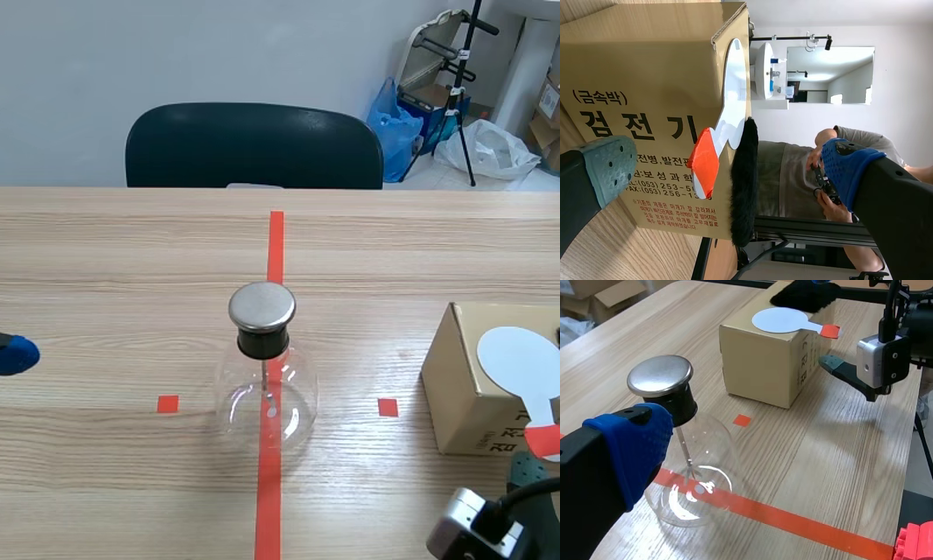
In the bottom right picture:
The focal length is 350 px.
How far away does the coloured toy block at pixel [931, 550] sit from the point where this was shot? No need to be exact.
Approximately 26 centimeters.
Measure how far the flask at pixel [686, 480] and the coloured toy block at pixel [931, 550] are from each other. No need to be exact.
Approximately 21 centimeters.
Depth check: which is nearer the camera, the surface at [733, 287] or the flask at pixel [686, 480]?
The flask at pixel [686, 480].
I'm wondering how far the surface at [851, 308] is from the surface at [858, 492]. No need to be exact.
Approximately 45 centimeters.
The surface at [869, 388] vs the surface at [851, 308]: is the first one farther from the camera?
No.
